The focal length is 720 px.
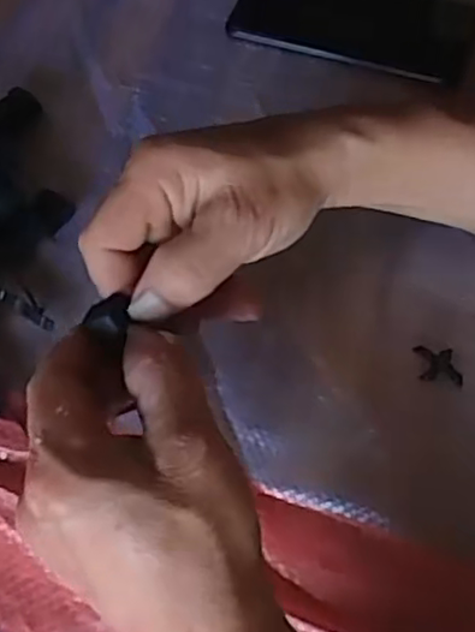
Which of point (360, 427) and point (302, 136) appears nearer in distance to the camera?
point (302, 136)

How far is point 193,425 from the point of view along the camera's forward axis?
0.851 feet

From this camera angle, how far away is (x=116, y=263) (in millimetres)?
293

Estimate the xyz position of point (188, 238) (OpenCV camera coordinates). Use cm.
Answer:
(-1.9, -3.1, 28.0)

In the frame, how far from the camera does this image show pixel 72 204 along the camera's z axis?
42.5 centimetres

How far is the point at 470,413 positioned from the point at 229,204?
6.61 inches

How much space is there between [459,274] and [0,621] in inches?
10.64

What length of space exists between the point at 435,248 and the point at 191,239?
0.17 meters

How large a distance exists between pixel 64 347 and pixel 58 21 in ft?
0.98

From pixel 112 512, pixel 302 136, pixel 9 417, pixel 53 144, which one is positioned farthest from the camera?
pixel 53 144

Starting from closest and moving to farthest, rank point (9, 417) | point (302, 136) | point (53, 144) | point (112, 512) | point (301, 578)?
point (112, 512)
point (302, 136)
point (301, 578)
point (9, 417)
point (53, 144)

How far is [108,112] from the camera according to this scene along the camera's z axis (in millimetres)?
452

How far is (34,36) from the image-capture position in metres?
0.48

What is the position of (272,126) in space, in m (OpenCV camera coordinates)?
(0.015, -0.083, 0.306)

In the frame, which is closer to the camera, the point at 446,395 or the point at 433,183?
the point at 433,183

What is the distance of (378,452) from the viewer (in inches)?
13.89

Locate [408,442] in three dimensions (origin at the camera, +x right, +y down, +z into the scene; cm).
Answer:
(8.1, 5.8, 35.5)

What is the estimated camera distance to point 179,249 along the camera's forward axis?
278 millimetres

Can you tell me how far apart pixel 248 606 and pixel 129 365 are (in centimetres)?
8.8

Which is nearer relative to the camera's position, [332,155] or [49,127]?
[332,155]

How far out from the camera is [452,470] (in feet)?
1.15

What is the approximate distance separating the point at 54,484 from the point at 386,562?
0.16m

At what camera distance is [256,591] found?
0.25 m
